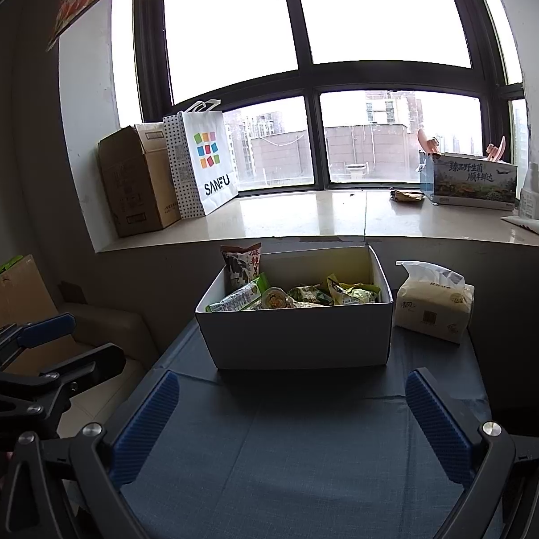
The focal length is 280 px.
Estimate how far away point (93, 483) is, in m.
0.044
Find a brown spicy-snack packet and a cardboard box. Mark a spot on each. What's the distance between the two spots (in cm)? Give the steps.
Brown spicy-snack packet: at (240, 261), depth ≈ 52.3 cm
Cardboard box: at (327, 337), depth ≈ 39.1 cm
Offset across the image ≈ 19.5 cm
Depth offset = 52.3 − 39.1 = 13.2 cm
Distance = √(offset across the image² + depth offset²) = √(19.5² + 13.2²) = 23.5 cm
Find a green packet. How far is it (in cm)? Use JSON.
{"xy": [248, 295], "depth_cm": 49.6}
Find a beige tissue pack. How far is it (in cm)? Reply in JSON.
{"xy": [434, 303], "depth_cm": 41.1}
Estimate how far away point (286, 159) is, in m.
1.059
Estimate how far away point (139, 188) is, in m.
0.793
